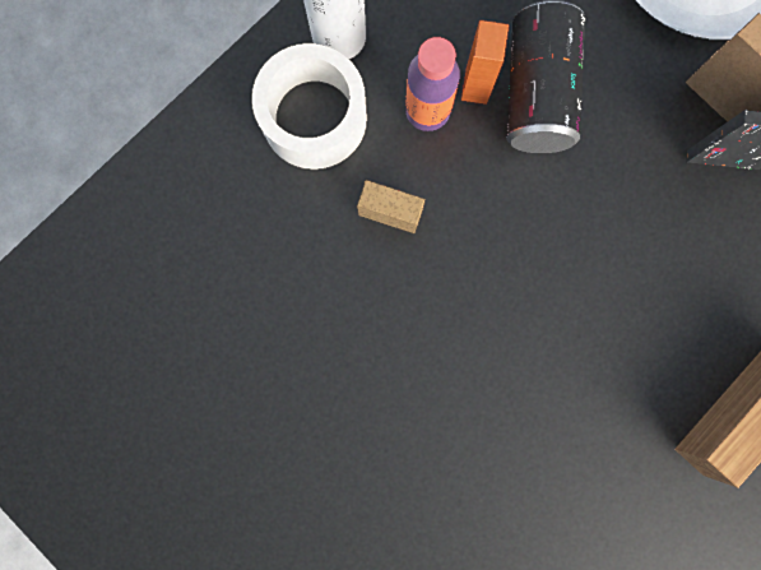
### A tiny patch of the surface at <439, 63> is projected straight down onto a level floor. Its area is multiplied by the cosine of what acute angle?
0°

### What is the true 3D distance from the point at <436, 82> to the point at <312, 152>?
0.125 meters

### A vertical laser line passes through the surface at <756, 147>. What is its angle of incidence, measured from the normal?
90°

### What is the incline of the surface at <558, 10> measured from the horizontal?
3°

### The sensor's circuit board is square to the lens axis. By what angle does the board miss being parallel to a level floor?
7°

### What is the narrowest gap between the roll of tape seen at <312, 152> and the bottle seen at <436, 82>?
0.039 meters

